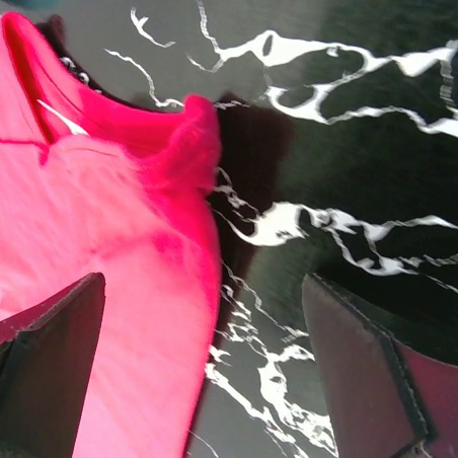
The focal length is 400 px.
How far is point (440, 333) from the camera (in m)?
0.124
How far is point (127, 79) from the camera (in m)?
0.184
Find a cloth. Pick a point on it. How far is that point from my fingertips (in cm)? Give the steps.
Where the fingertips would meet: pixel (203, 284), depth ~ 14.9 cm
Cloth: pixel (67, 182), depth ~ 22.8 cm
Forward = object depth - fingertip depth = 22.8 - 14.9 = 7.9 cm
Right of the fingertips ~ -7.9 cm
Down from the fingertips ~ -4.8 cm
Distance = sqrt(forward**2 + right**2 + down**2) = sqrt(7.9**2 + (-7.9)**2 + (-4.8)**2) = 12.2 cm
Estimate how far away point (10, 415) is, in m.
0.079
